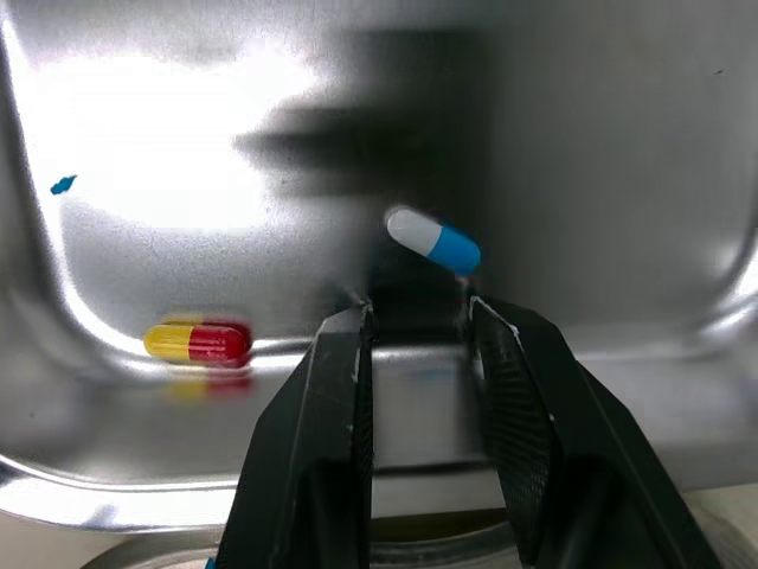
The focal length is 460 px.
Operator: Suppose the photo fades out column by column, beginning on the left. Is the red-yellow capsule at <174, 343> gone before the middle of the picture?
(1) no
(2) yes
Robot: 2
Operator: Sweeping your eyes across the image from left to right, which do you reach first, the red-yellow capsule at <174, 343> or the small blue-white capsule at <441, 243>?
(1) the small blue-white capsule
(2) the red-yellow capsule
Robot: 2
